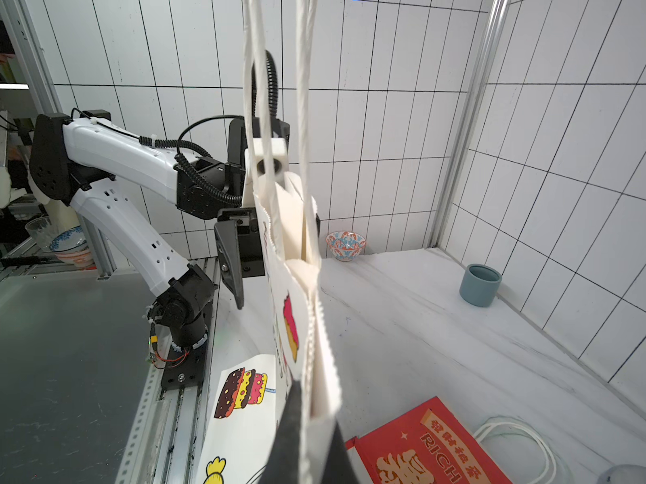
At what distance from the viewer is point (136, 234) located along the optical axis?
0.42m

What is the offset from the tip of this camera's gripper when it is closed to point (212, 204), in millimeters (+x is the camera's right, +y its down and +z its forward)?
(-142, -97, 255)

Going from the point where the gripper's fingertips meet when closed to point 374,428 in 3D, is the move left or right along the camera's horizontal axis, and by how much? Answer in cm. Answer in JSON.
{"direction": "right", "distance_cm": 8.2}

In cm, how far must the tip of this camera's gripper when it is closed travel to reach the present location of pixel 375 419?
41.0

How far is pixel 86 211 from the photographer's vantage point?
39.3 centimetres

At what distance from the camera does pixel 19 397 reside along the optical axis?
16.12 inches

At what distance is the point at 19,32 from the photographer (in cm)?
44.8

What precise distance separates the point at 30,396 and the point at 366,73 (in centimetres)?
88.9

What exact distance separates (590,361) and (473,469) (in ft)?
1.24

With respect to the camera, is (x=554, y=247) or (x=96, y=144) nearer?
(x=96, y=144)

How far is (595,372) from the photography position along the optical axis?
55.9 centimetres

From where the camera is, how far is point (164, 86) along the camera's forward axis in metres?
0.56

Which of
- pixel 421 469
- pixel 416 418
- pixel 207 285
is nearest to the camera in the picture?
pixel 421 469

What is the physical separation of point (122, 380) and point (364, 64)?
795mm

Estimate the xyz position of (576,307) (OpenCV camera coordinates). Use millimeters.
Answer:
(511, 123, 582)

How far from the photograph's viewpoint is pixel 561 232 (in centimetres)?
59.7

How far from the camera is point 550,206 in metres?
0.61

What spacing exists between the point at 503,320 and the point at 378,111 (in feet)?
1.84

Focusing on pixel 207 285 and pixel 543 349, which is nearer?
pixel 207 285

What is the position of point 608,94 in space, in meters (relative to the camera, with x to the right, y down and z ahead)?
(0.501, -0.242, 0.510)

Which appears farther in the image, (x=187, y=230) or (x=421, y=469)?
(x=187, y=230)

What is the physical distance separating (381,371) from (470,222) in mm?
526

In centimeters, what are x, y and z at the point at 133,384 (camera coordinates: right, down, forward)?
(-32.8, 22.9, 44.6)

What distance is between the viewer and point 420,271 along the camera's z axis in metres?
0.80

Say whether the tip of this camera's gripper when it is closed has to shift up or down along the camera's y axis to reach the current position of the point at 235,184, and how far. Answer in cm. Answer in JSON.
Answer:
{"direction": "up", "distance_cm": 12.0}

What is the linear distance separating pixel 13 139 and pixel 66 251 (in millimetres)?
273

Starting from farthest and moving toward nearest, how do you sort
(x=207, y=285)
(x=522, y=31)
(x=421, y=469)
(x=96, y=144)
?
1. (x=522, y=31)
2. (x=207, y=285)
3. (x=421, y=469)
4. (x=96, y=144)
